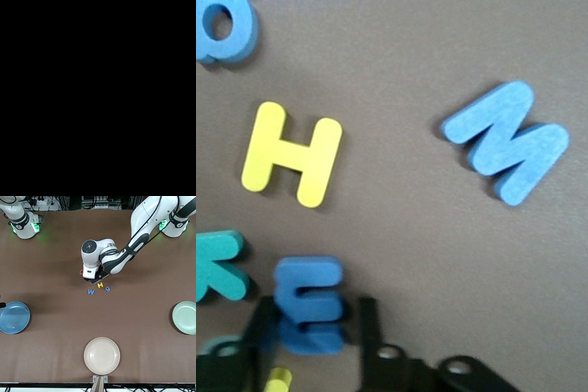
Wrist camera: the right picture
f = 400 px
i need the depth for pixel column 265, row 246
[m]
Close to 0.149 m.

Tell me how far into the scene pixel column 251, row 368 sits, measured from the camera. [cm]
Approximately 12.0 cm.

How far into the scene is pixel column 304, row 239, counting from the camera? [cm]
Around 15.0 cm.

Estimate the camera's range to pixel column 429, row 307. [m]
0.160 m.

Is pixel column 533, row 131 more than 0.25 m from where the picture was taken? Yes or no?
No.

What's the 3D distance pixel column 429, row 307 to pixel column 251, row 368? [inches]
Estimated: 2.8 in.

